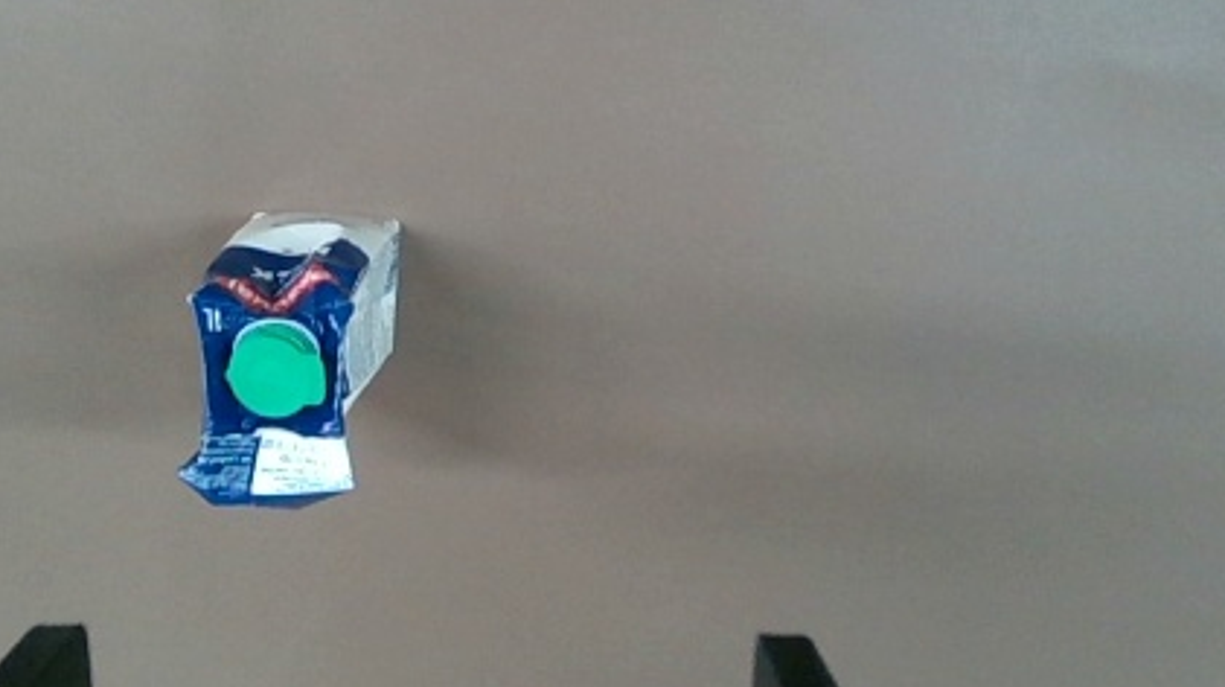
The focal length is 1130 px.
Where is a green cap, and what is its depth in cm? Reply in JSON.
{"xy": [277, 371], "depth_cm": 39.8}
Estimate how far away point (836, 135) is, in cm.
57.4
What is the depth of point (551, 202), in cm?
57.6
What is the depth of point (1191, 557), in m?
0.62
